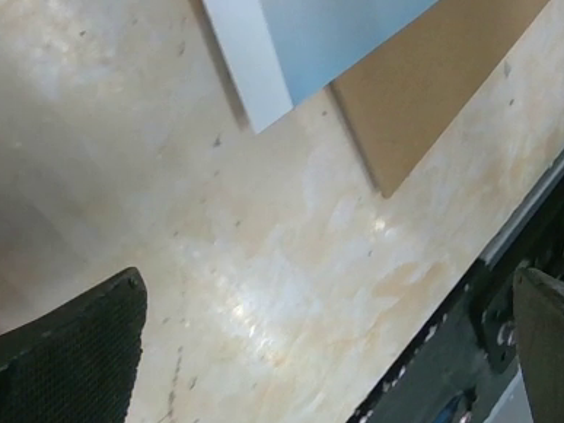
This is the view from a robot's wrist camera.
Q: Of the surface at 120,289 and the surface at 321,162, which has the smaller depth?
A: surface at 120,289
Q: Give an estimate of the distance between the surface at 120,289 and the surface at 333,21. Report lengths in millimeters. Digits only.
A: 105
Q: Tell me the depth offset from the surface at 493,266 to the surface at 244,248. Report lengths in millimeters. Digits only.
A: -127
